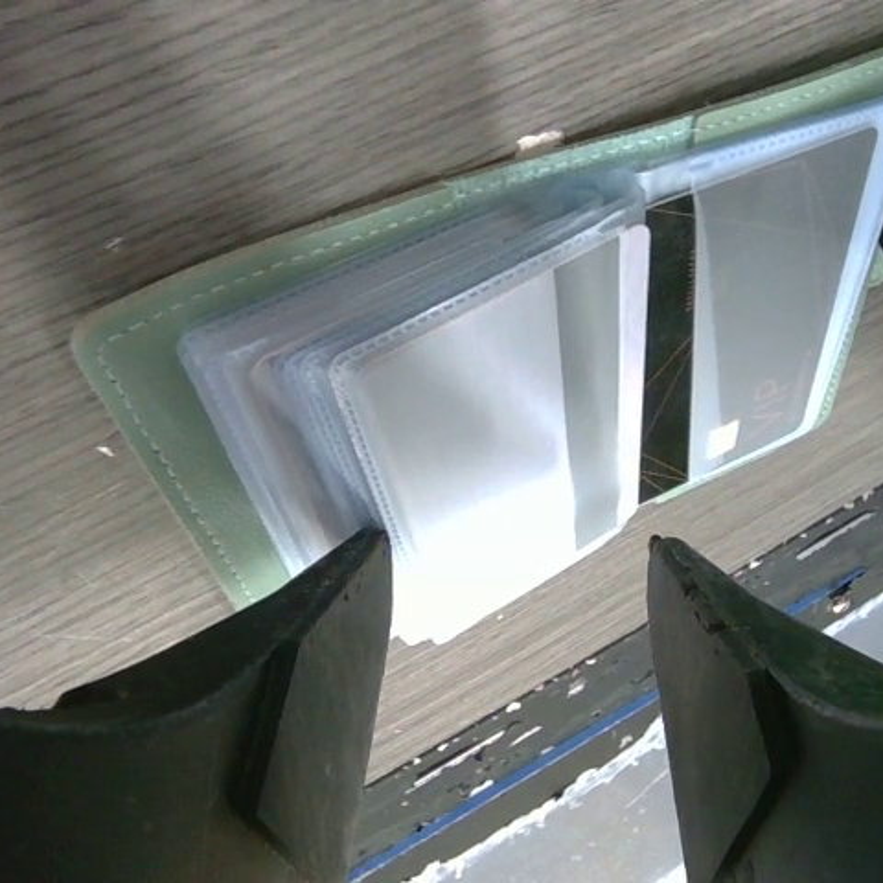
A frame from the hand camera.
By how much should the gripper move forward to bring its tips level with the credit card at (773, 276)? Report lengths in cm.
roughly 4.8 centimetres
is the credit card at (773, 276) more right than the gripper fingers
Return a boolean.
true
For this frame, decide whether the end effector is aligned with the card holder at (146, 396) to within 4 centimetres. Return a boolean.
false
